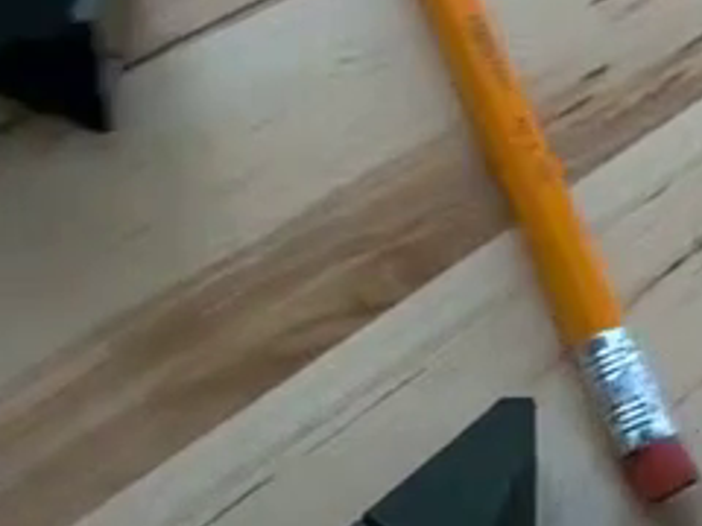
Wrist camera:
The image puts the surface at (571, 203) at a depth of 0.116 m.
Comparing how far the surface at (466, 501) and the surface at (320, 433) are from the camera, the nearer is the surface at (466, 501).
Seen from the camera, the surface at (258, 235) lies at a depth of 0.115 m.
Of the surface at (457, 425) and the surface at (563, 30), the one nearer the lens is the surface at (457, 425).
Relative to the camera, the surface at (396, 100) sits at a depth of 0.125 m.
A string stretched from the surface at (396, 100) to the surface at (457, 425) would measure 0.043 m.
